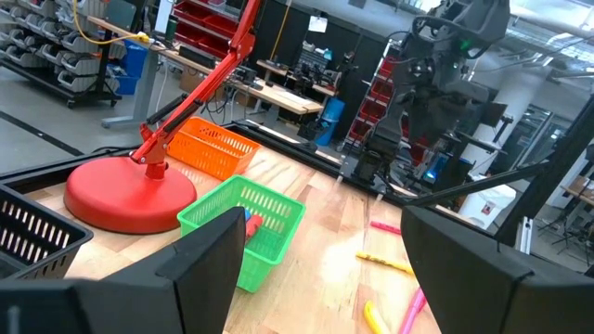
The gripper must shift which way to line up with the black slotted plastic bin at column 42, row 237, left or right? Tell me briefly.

Left, that's it.

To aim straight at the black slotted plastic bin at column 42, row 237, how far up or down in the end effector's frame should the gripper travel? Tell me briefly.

8.3 centimetres down.

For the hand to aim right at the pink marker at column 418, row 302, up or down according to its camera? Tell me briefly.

That's a move down.

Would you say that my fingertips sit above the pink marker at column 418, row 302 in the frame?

Yes.

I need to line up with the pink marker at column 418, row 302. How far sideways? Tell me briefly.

Maybe 15.1 centimetres right.

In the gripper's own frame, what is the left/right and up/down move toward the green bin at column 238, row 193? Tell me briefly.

Shift 10.0 centimetres left and 12.6 centimetres down.

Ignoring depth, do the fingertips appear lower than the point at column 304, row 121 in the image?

Yes.

